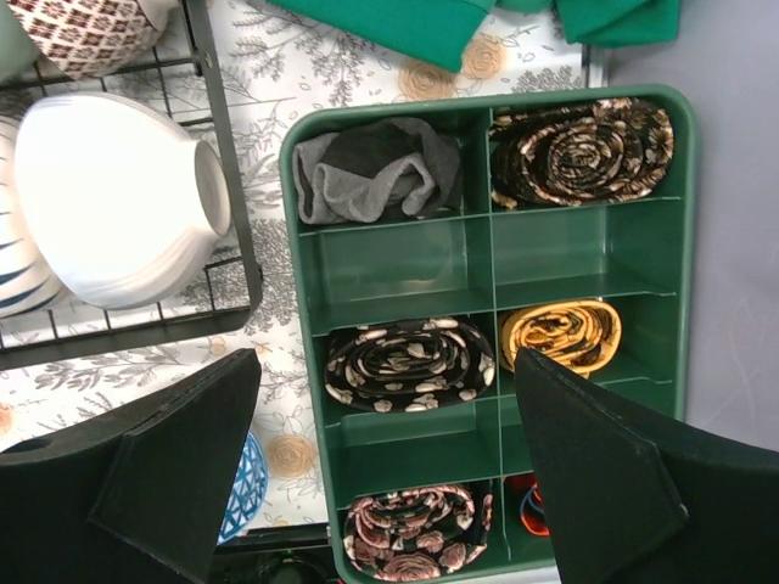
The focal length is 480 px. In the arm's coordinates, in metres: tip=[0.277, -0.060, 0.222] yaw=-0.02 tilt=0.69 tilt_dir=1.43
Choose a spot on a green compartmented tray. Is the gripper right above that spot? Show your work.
Green compartmented tray: pixel (480, 260)
Where the gripper would land: (362, 270)
Error right in the image ≈ 0.078 m
Error up in the image ≈ 0.011 m
Image right, in the arm's axes = (cos(yaw), sin(yaw)) = (cos(-0.02), sin(-0.02)) = (1.000, -0.020)
Image up, in the arm's axes = (-sin(yaw), cos(yaw)) = (0.020, 1.000)
Move = error right · image right + error up · image up = 0.078 · (1.000, -0.020) + 0.011 · (0.020, 1.000) = (0.078, 0.009) m
New position = tip + move = (0.277, -0.060) + (0.078, 0.009) = (0.355, -0.051) m
Length of the move = √(0.078² + 0.009²) = 0.079 m
Lined up (within 0.02 m)? 0.079 ≥ 0.02, so no
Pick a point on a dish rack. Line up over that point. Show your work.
Dish rack: pixel (231, 268)
Where the gripper would land: (362, 270)
Error right in the image ≈ -0.094 m
Error up in the image ≈ 0.002 m
Image right, in the arm's axes = (cos(yaw), sin(yaw)) = (cos(-0.02), sin(-0.02)) = (1.000, -0.020)
Image up, in the arm's axes = (-sin(yaw), cos(yaw)) = (0.020, 1.000)
Move = error right · image right + error up · image up = -0.094 · (1.000, -0.020) + 0.002 · (0.020, 1.000) = (-0.094, 0.004) m
New position = tip + move = (0.277, -0.060) + (-0.094, 0.004) = (0.183, -0.056) m
Length of the move = √((-0.094)² + 0.004²) = 0.094 m
Lined up to begin with (within 0.02 m)? 0.094 ≥ 0.02, so no
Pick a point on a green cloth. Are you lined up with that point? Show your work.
Green cloth: pixel (601, 23)
Where the gripper would land: (362, 270)
Error right in the image ≈ 0.146 m
Error up in the image ≈ 0.157 m
Image right, in the arm's axes = (cos(yaw), sin(yaw)) = (cos(-0.02), sin(-0.02)) = (1.000, -0.020)
Image up, in the arm's axes = (-sin(yaw), cos(yaw)) = (0.020, 1.000)
Move = error right · image right + error up · image up = 0.146 · (1.000, -0.020) + 0.157 · (0.020, 1.000) = (0.149, 0.154) m
New position = tip + move = (0.277, -0.060) + (0.149, 0.154) = (0.426, 0.094) m
Length of the move = √(0.149² + 0.154²) = 0.214 m
Lined up (within 0.02 m)? 0.214 ≥ 0.02, so no
